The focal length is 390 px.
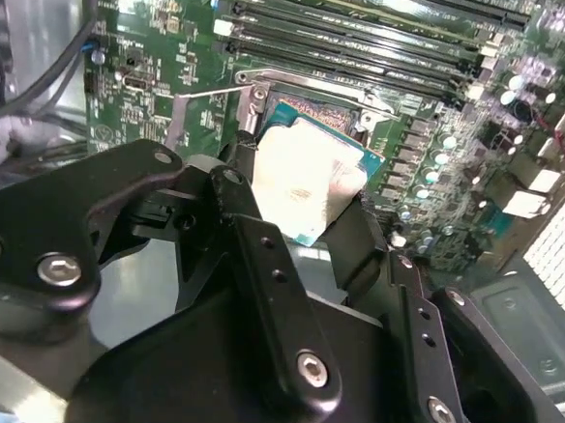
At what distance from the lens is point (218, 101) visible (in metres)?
0.242

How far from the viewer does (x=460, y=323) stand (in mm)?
105

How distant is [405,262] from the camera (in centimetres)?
12.1

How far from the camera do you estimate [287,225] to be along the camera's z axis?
0.496 feet

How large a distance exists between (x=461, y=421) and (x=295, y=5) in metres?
0.206

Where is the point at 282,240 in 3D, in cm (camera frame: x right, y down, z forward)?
(0.0, 0.7, 9.0)

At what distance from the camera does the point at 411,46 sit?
0.727 feet

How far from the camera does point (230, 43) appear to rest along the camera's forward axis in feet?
0.691

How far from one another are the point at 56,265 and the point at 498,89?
25.7 centimetres

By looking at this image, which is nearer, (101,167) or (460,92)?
(101,167)

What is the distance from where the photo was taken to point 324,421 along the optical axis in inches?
2.48

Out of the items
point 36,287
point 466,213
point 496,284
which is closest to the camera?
point 36,287

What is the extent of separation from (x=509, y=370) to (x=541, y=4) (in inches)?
8.36

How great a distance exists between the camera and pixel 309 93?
236 mm

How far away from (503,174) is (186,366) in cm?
26.7

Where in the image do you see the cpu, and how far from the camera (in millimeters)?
(307, 178), 140 millimeters

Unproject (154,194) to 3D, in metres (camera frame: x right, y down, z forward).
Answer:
(-0.033, -0.004, 0.099)

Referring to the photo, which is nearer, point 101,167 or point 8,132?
point 101,167
